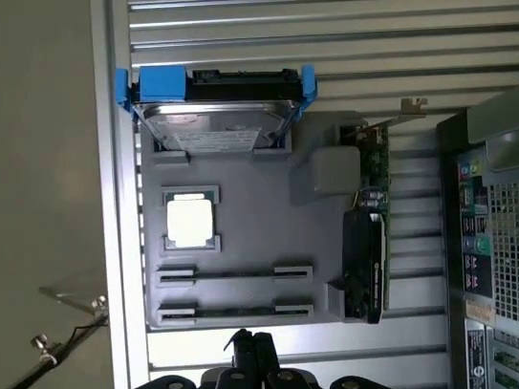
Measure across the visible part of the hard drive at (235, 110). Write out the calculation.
True size ≈ 10.7 cm
Opposite edges: (132, 110), (304, 110)
Size in pixels = 304 - 132 = 172 px
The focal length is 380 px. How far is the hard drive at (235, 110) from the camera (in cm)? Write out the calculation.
Depth = focal length × true size / size in pixels = 380 × 10.7 / 172 = 23.6 cm
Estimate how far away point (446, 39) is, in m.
0.366
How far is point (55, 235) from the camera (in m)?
1.219
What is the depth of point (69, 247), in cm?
121.8
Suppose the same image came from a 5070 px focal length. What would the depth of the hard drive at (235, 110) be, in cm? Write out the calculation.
Depth = focal length × true size / size in pixels = 5070 × 10.7 / 172 = 315.4 cm
